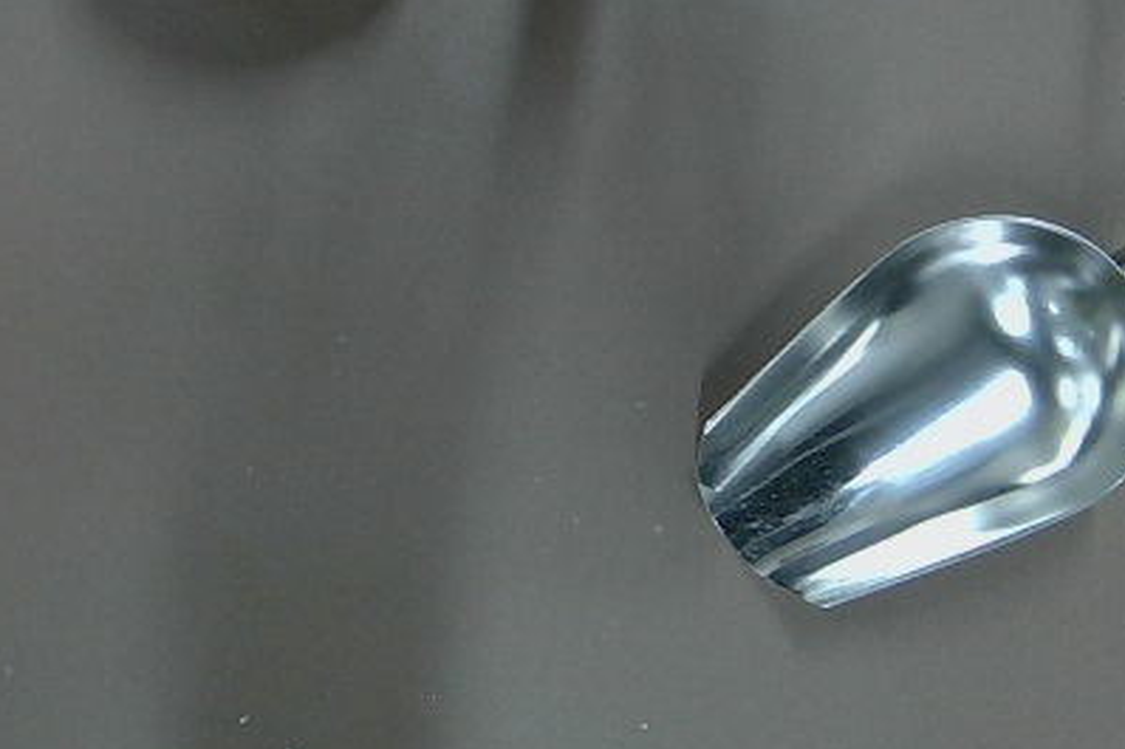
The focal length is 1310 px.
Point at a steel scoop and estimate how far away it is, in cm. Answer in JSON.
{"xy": [979, 382], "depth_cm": 41.6}
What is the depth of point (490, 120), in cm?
46.4
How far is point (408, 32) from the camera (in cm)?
47.0
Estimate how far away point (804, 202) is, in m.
0.46
